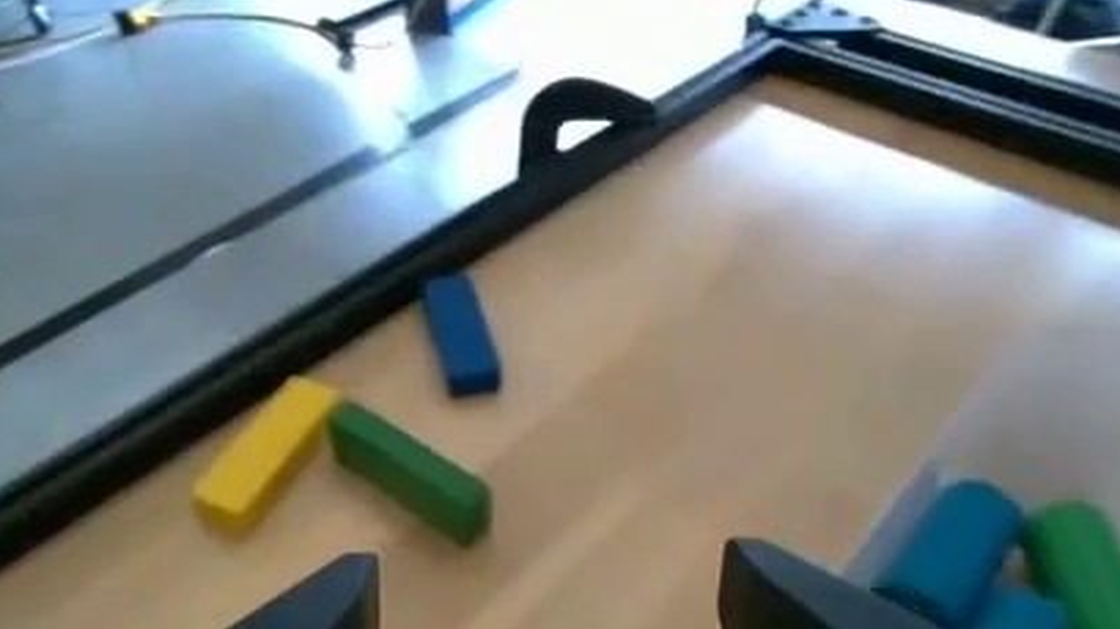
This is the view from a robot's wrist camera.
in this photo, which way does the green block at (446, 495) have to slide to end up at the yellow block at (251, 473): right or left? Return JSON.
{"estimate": "left"}
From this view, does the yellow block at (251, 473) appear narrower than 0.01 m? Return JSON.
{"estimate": false}
